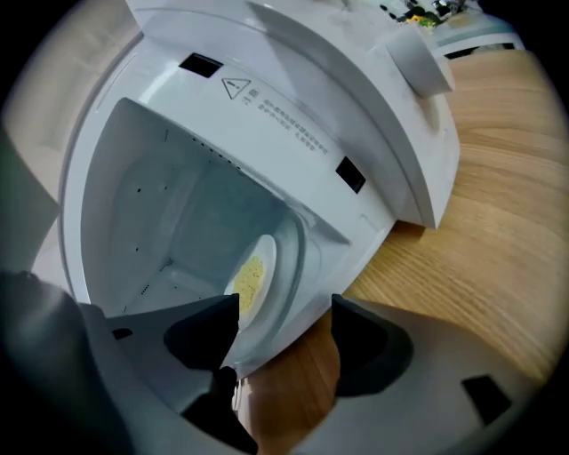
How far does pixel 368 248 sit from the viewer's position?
0.094 m

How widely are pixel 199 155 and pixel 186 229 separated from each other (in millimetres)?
172

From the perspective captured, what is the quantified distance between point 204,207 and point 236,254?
0.439 feet

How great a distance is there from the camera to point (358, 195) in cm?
7.6

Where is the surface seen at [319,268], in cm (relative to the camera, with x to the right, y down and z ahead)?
(2.7, 3.1, 10.1)

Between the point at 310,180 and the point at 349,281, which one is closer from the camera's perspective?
the point at 310,180

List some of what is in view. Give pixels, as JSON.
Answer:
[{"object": "knob", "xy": [422, 67]}]

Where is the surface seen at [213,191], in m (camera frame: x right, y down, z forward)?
(-0.154, -0.082, 0.265)

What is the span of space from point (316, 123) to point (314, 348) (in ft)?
0.587

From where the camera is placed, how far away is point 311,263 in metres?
0.107

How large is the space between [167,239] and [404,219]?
40.4 cm

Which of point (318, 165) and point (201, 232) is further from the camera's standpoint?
point (201, 232)

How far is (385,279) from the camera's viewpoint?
0.093 m

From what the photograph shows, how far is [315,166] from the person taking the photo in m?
0.063

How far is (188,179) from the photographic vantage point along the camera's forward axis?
0.217 metres

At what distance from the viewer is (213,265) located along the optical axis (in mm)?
309

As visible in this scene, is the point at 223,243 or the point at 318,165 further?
the point at 223,243

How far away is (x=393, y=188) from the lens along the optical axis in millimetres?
67
